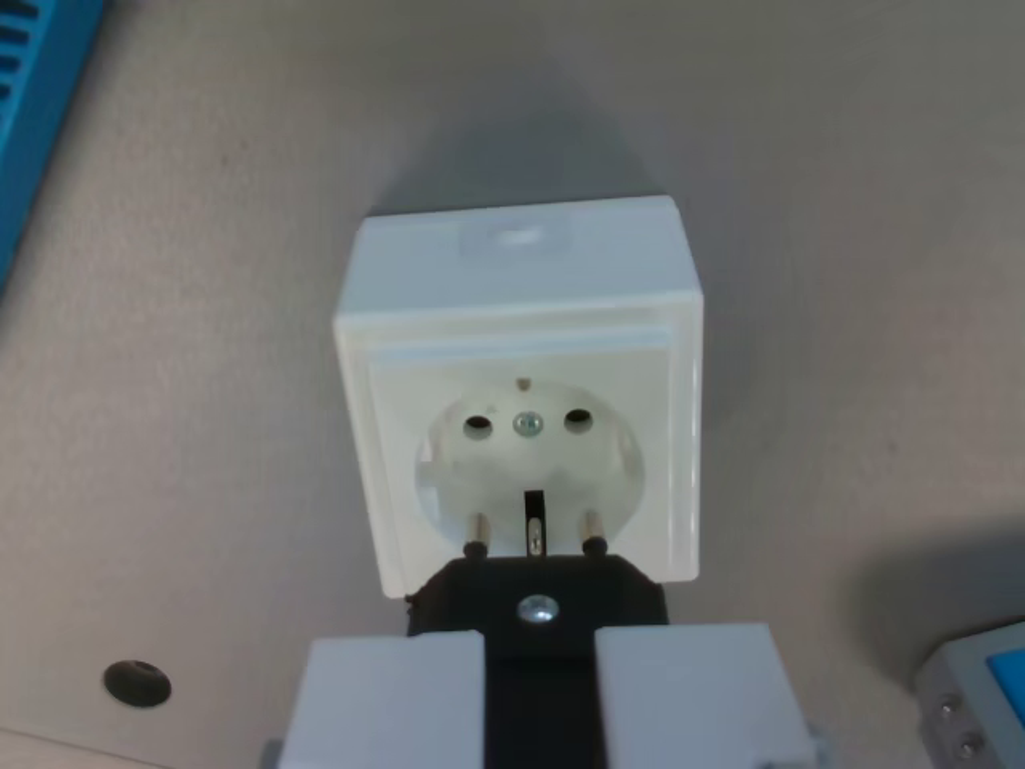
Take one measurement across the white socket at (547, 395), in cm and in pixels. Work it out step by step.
Physical size ~ 5.8 cm
Opposite edges: (349, 407), (699, 387)
Apparent size = sqrt((699 - 349)**2 + (407 - 387)**2) = 351 px
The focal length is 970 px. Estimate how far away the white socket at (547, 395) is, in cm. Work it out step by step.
Depth = focal length * physical size / apparent size = 970 * 5.8 / 351 = 16.0 cm
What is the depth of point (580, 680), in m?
0.109
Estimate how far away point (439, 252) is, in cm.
17.5
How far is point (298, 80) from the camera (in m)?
0.183
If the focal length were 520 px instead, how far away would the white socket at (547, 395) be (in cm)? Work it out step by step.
Depth = focal length * physical size / apparent size = 520 * 5.8 / 351 = 8.6 cm
